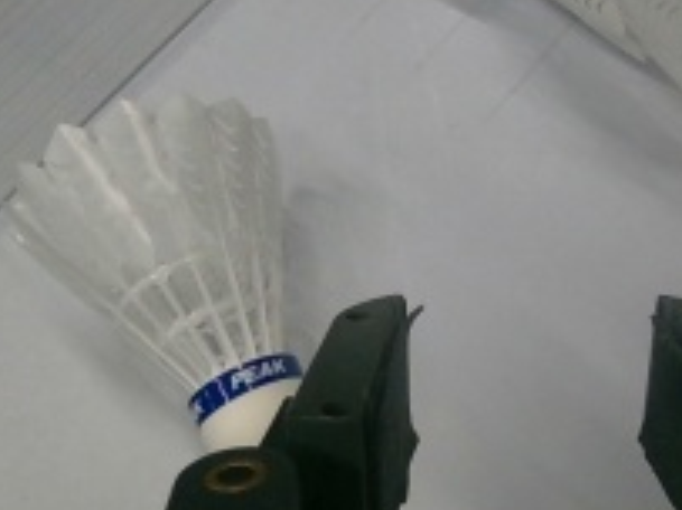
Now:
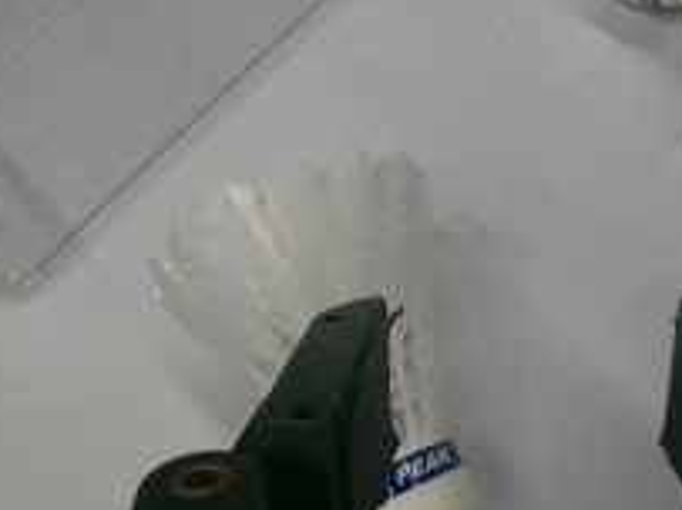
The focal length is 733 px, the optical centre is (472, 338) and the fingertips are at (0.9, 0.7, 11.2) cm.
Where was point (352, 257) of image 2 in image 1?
[181, 189]
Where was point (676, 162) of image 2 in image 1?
[513, 110]
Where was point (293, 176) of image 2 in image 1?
[121, 115]
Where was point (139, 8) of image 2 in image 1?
[50, 23]
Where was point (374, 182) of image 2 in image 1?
[203, 124]
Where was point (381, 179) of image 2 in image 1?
[210, 121]
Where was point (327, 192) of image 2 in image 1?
[155, 131]
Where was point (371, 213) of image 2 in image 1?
[200, 150]
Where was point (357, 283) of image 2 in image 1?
[190, 217]
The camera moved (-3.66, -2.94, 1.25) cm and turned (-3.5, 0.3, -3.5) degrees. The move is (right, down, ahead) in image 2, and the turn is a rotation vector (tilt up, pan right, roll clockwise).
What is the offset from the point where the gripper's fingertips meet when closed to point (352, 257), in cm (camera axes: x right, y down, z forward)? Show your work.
Same point in image 1: (181, 189)
Lens distortion: small
Corrected for the turn = (181, 189) rotated by (3.5, -0.3, 3.5) degrees = (183, 123)
Shift in x = 183 - 352 = -169 px
Pixels from centre = 183 - 472 = -289 px
Depth = (focal length * move right - pixels from centre * move ahead) / shift = (733 * (-3.66) - (-289) * 1.25) / (-169) = (-2682.78 - (-361.25)) / (-169) = -2321.53 / (-169) = 13.7 cm
Right of the camera = (x - centre x) * depth / focal length = (352 - 472) * 13.7 / 733 = -2.2 cm
Down from the camera = (y - centre y) * depth / focal length = (257 - 338) * 13.7 / 733 = -1.5 cm
Offset = (right, down, depth) - fingertips = (-2.2, -1.5, 13.7) - (0.9, 0.7, 11.2) = (-3.1, -2.2, 2.5) cm
Would closing now pinch that exact spot? no
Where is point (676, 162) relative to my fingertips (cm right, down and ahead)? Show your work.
Same point in image 1: (513, 110)
Lens distortion: small
Corrected for the turn = (513, 110) rotated by (3.5, -0.3, 3.5) degrees = (525, 63)
Shift in x = 525 - 676 = -151 px
Pixels from centre = 525 - 472 = 53 px
Depth = (focal length * move right - pixels from centre * move ahead) / shift = (733 * (-3.66) - 53 * 1.25) / (-151) = (-2682.78 - 66.25) / (-151) = -2749.03 / (-151) = 18.2 cm
Right of the camera = (x - centre x) * depth / focal length = (676 - 472) * 18.2 / 733 = 5.1 cm
Down from the camera = (y - centre y) * depth / focal length = (162 - 338) * 18.2 / 733 = -4.4 cm
Offset = (right, down, depth) - fingertips = (5.1, -4.4, 18.2) - (0.9, 0.7, 11.2) = (4.2, -5.1, 7.0) cm
Would closing now pinch that exact spot? no
